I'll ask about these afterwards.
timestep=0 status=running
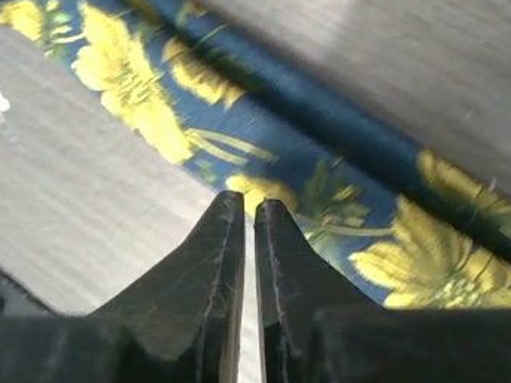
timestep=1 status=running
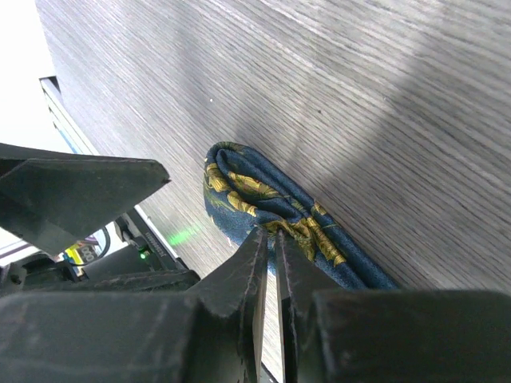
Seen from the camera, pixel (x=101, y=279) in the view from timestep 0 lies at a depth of 24.9 cm.
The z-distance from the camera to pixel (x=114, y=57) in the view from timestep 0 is 16.4 cm.
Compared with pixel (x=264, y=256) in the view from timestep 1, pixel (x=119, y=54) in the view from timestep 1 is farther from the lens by 11.4 cm.
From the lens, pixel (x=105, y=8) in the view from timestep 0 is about 15.7 cm away.
